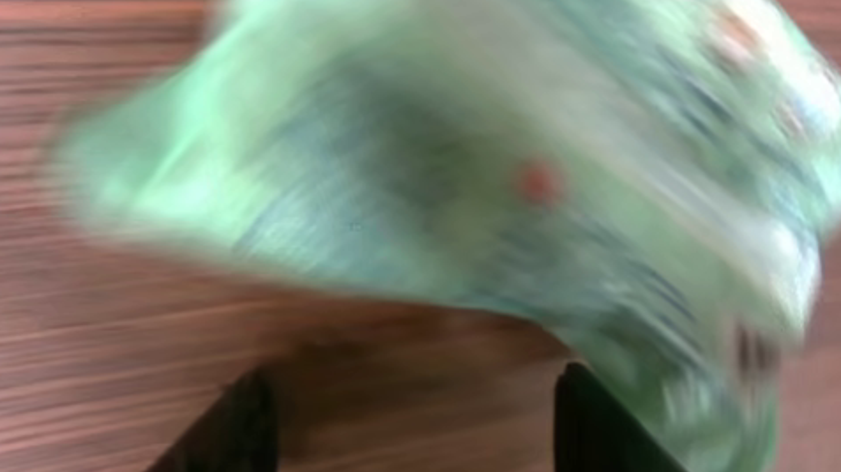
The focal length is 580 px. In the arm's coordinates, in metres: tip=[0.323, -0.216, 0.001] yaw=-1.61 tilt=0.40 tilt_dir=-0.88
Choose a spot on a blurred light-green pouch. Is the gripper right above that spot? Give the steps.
Blurred light-green pouch: at (483, 161)
Spot straight below the gripper: (403, 361)
Gap right in the image ≈ 0.013 m
Gap up in the image ≈ 0.039 m
Image right, in the arm's axes = (cos(yaw), sin(yaw)) = (cos(-1.61), sin(-1.61)) = (-0.039, -0.999)
Image up, in the arm's axes = (-sin(yaw), cos(yaw)) = (0.999, -0.039)
Move = gap right × image right + gap up × image up = 0.013 × (-0.039, -0.999) + 0.039 × (0.999, -0.039) = (0.038, -0.015) m
New position = tip + move = (0.323, -0.216) + (0.038, -0.015) = (0.361, -0.231) m
Length of the move = √(0.038² + (-0.015)²) = 0.041 m
Lined up (within 0.02 m)? 0.041 ≥ 0.02, so no
